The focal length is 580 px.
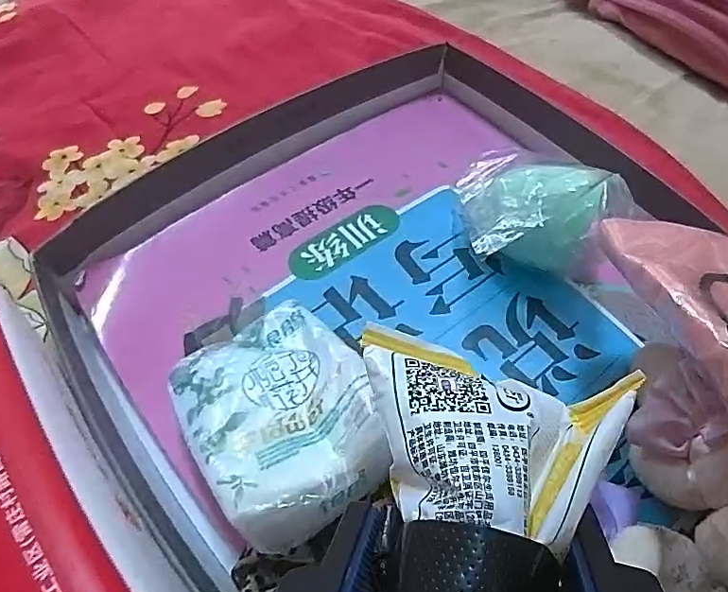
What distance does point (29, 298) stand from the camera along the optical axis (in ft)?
0.781

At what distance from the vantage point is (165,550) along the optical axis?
5.54 inches

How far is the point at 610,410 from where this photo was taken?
0.353ft

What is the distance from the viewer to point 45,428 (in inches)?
4.65

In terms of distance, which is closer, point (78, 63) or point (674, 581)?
point (674, 581)

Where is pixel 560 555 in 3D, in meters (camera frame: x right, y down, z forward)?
(0.033, 0.045, 0.089)

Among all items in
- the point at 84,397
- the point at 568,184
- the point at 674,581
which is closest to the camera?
the point at 674,581

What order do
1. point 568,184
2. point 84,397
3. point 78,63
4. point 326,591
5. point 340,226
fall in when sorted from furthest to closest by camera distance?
point 78,63 → point 340,226 → point 568,184 → point 84,397 → point 326,591

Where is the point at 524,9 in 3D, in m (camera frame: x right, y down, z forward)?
(0.111, -0.221, 0.396)

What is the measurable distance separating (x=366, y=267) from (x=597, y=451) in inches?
5.64

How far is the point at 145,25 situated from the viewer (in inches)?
15.12

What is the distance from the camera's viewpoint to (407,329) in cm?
21.3

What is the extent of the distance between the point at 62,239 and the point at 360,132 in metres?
0.146

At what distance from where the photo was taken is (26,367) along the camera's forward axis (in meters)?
0.130

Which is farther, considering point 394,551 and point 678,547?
point 678,547

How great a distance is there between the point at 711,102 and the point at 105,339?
368 millimetres

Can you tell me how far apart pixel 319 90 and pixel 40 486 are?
0.208m

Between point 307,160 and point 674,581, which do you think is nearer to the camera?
point 674,581

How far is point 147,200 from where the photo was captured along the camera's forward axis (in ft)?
0.775

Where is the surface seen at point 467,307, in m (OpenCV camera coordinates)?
(0.039, 0.004, 0.218)

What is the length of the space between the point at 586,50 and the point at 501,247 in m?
0.233

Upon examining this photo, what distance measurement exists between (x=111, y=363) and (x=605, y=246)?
180 mm

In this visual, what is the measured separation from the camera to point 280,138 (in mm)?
262
